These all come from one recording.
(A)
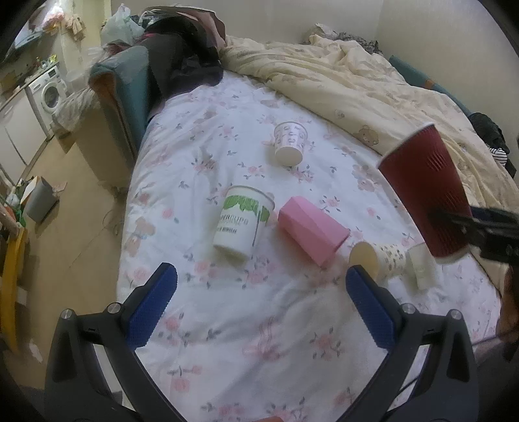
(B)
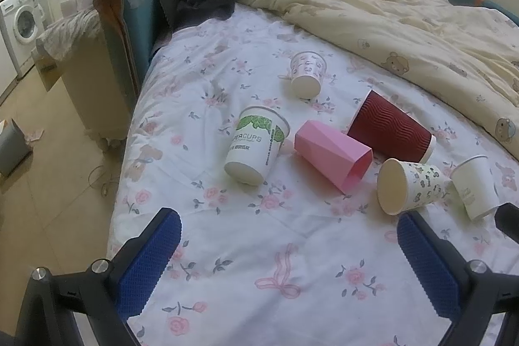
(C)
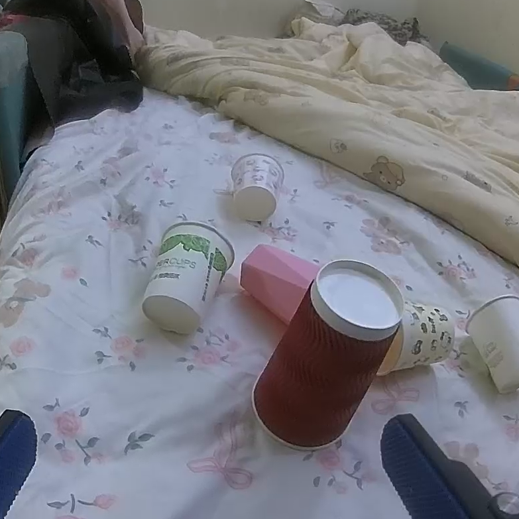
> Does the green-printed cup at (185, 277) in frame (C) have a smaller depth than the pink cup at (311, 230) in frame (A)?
nope
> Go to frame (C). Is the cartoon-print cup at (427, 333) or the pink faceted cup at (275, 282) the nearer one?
the cartoon-print cup
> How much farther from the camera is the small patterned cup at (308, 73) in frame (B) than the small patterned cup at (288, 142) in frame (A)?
8.0 cm
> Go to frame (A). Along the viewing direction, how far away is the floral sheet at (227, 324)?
21.5 cm
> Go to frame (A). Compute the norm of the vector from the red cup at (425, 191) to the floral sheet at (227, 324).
26.0 cm
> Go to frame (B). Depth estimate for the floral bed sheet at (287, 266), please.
24.8 cm
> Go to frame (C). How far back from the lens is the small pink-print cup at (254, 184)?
47.0 cm
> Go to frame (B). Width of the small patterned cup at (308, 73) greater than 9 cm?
nope
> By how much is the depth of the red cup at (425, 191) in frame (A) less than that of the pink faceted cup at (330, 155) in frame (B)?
17.6 cm
